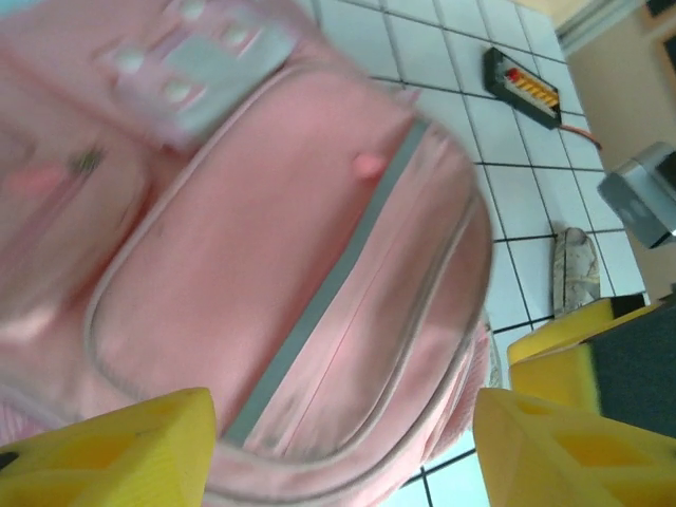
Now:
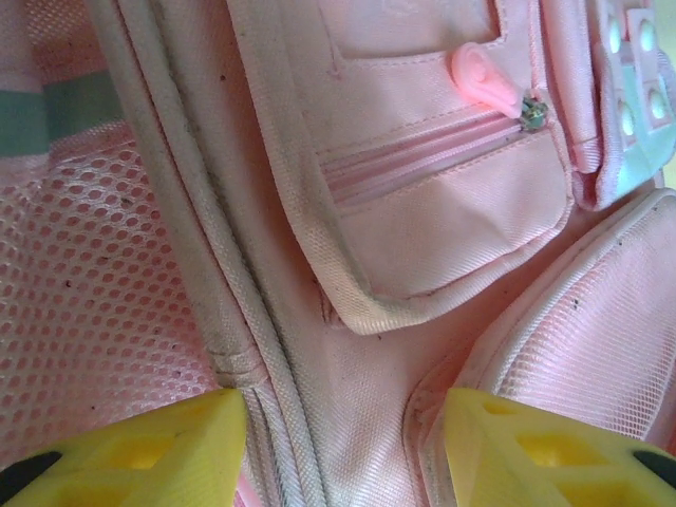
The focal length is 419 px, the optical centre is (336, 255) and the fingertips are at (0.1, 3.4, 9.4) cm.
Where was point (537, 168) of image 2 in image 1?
[104, 184]
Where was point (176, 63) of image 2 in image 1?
out of view
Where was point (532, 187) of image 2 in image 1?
[106, 196]
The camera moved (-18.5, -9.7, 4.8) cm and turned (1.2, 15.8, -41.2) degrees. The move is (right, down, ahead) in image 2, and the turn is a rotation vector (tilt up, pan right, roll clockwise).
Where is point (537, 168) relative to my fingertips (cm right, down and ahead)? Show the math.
Match in image 1: (104, 184)
Lens distortion: small
Corrected for the turn = (104, 184) rotated by (-1.2, -15.8, 41.2) degrees = (67, -24)
Parallax in x = 67 - 537 = -470 px
Pixels from centre = 67 - 336 = -269 px
Depth = (focal length × move right - pixels from centre × move ahead) / parallax = (419 × (-18.5) - (-269) × 4.8) / (-470) = (-7751.5 - (-1291.2)) / (-470) = -6460.3 / (-470) = 13.7 cm
Right of the camera = (x - centre x) × depth / focal length = (537 - 336) × 13.7 / 419 = 6.6 cm
Down from the camera = (y - centre y) × depth / focal length = (168 - 255) × 13.7 / 419 = -2.8 cm
From the fingertips = (right, down, depth) - fingertips = (6.6, -2.8, 13.7) - (0.1, 3.4, 9.4) = (6.5, -6.2, 4.3) cm
Would the fingertips close on that exact spot? no
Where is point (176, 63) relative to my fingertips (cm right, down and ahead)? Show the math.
Match in image 1: out of view, so can't triangulate
Estimated depth ≈ 8.0 cm
Right of the camera = (x - centre x) × depth / focal length = (176 - 336) × 8.0 / 419 = -3.1 cm
Down from the camera = (y - centre y) × depth / focal length = (63 - 255) × 8.0 / 419 = -3.7 cm
From the fingertips = (right, down, depth) - fingertips = (-3.1, -3.7, 8.0) - (0.1, 3.4, 9.4) = (-3.2, -7.1, -1.4) cm
Would the fingertips close on that exact spot? no
